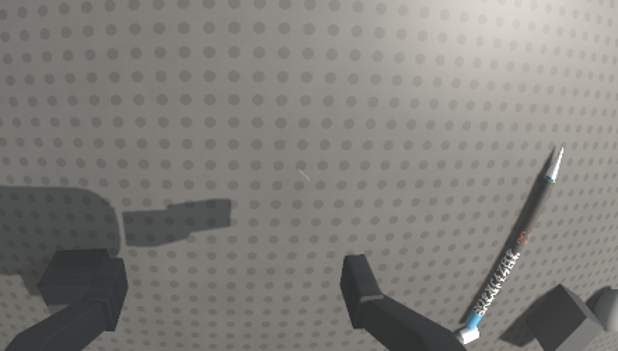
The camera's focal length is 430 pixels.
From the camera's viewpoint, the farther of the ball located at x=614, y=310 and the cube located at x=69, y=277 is the ball.
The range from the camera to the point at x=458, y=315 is 29.0 centimeters.
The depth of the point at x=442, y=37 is 19.6 centimeters.
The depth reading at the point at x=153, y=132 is 19.3 centimeters.
